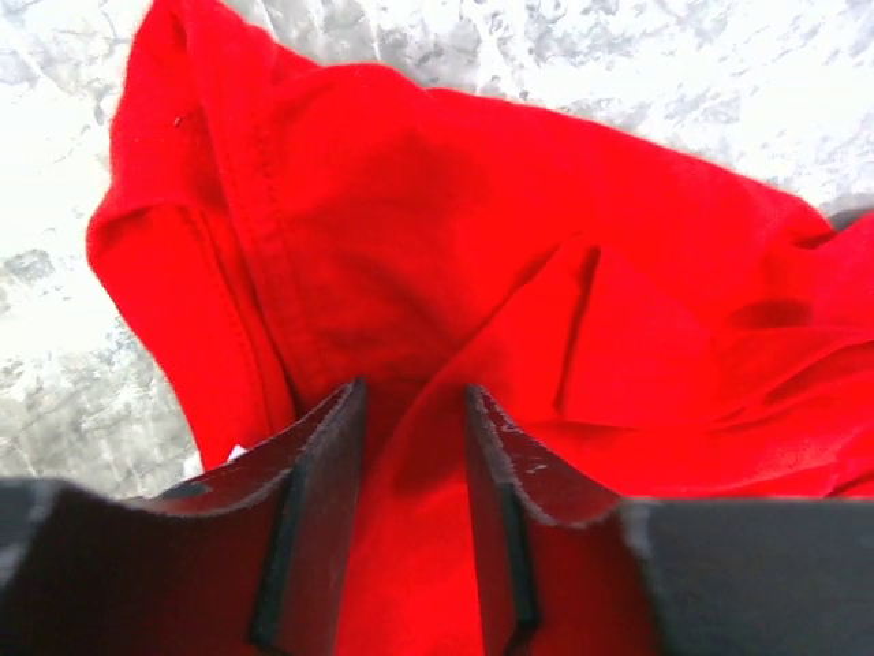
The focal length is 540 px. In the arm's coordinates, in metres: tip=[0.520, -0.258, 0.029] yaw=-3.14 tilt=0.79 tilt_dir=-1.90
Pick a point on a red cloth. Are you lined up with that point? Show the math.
Red cloth: at (307, 226)
Spot straight below the gripper: (413, 395)
Offset right in the image ≈ -0.029 m
Offset up in the image ≈ 0.045 m
Image right, in the arm's axes = (cos(yaw), sin(yaw)) = (cos(-3.14), sin(-3.14)) = (-1.000, -0.002)
Image up, in the arm's axes = (-sin(yaw), cos(yaw)) = (0.002, -1.000)
Move = offset right · image right + offset up · image up = -0.029 · (-1.000, -0.002) + 0.045 · (0.002, -1.000) = (0.029, -0.045) m
Target = tip + move = (0.520, -0.258) + (0.029, -0.045) = (0.549, -0.303) m
Length of the move = √(0.029² + (-0.045)²) = 0.054 m
Lined up (within 0.02 m)? 0.054 ≥ 0.02, so no
